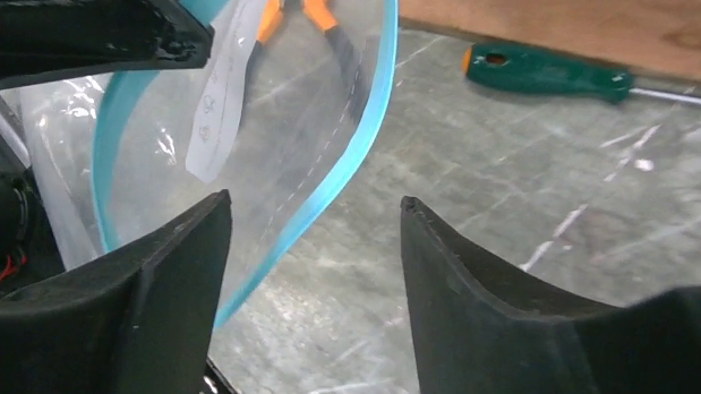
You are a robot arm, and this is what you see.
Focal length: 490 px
> Robot self-check: advance 200 mm in gripper direction; still short of the green screwdriver at x=545, y=78?
Options: No | Yes
No
> Could you work out how far sideways the hand has to go to line up with the green screwdriver at x=545, y=78?
Options: left: 121 mm | right: 121 mm
right: 121 mm
